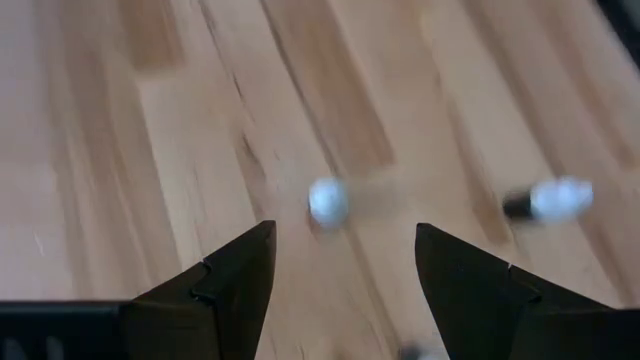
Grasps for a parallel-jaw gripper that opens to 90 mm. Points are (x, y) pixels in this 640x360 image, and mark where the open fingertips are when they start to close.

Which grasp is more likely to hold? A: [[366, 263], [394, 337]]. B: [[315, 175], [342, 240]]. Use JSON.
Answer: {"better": "B", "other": "misses"}

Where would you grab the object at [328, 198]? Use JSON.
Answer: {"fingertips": [[290, 197], [356, 222]]}

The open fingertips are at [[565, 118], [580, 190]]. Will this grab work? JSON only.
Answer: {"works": false, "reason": "misses"}

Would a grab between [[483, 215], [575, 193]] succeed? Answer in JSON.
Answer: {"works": true}

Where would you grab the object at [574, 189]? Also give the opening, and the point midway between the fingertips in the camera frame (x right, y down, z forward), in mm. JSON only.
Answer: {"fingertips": [[524, 178], [539, 235]], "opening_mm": 31, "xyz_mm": [113, 13, 174]}

